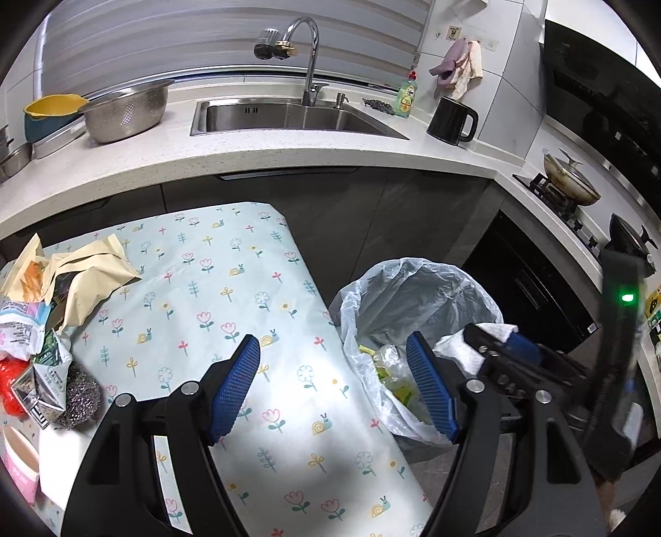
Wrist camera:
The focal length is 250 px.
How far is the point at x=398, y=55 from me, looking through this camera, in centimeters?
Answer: Depth: 85.9 centimeters.
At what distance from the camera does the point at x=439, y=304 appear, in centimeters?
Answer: 39.5 centimeters or so.
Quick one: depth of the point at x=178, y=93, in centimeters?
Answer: 61.6 centimeters, roughly.
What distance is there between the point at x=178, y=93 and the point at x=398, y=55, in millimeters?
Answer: I get 974 millimeters.
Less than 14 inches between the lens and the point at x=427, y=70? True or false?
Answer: false
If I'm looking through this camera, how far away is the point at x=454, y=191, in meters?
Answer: I'd say 0.754 meters.
